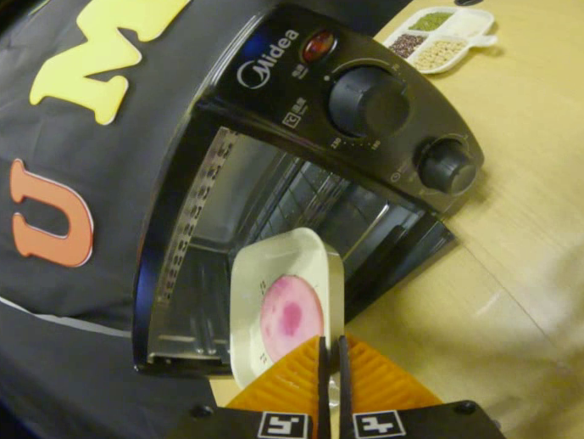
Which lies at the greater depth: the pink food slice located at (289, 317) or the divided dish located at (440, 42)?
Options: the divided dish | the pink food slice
the divided dish
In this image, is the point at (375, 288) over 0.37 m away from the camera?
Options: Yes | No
No
